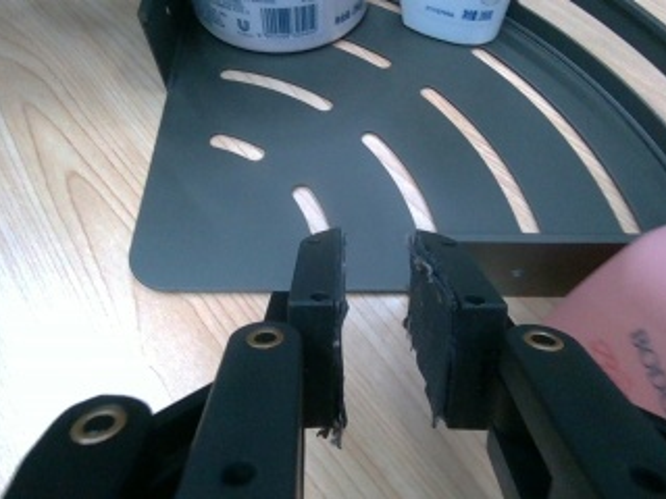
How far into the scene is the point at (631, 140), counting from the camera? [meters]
Its depth is about 0.196 m.
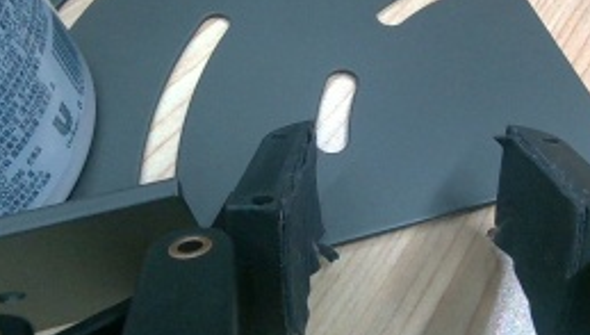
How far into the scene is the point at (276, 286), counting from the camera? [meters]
Its depth is about 0.071 m.
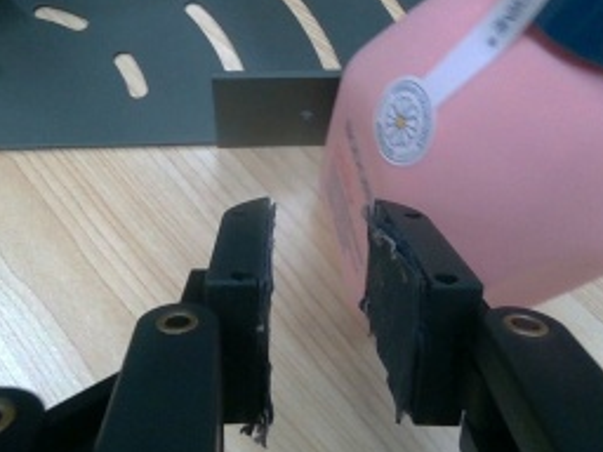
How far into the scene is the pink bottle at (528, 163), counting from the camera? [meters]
Its depth is about 0.095 m.
